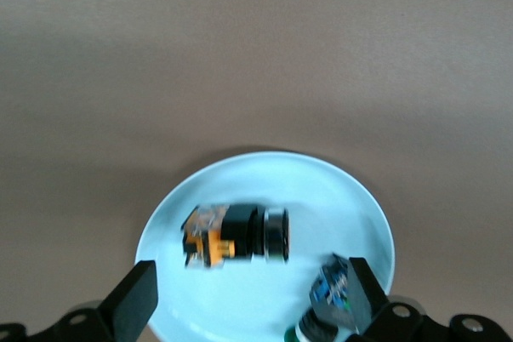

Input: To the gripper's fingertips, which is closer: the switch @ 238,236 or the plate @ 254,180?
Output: switch
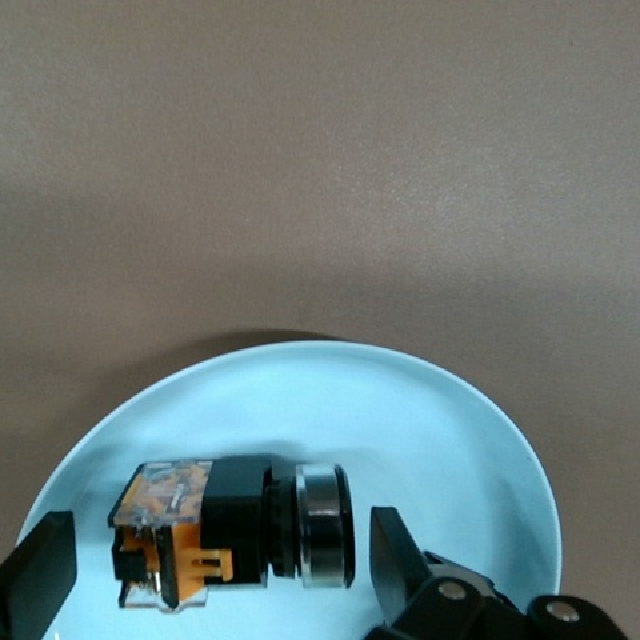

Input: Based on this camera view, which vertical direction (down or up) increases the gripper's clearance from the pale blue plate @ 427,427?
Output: down
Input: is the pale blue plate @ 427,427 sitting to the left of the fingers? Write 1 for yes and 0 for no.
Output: 0
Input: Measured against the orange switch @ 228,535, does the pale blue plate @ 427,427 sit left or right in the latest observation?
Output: right
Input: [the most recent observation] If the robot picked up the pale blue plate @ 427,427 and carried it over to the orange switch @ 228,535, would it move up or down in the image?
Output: down
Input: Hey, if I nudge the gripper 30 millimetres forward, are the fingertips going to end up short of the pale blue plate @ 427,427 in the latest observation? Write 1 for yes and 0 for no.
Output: 0
